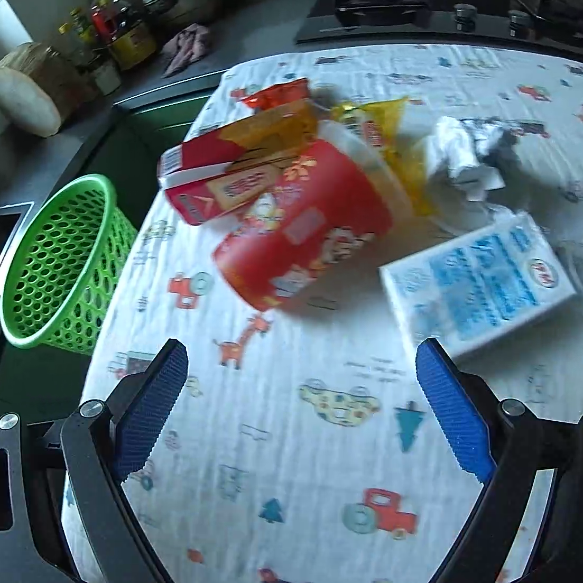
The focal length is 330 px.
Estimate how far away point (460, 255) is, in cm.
17.2
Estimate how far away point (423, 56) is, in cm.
35.6
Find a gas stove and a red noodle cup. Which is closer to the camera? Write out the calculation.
Gas stove: pixel (392, 4), depth ≈ 49.3 cm
Red noodle cup: pixel (336, 200), depth ≈ 18.1 cm
Compare the depths: 18.1 < 49.3
Closer: red noodle cup
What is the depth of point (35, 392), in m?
0.46
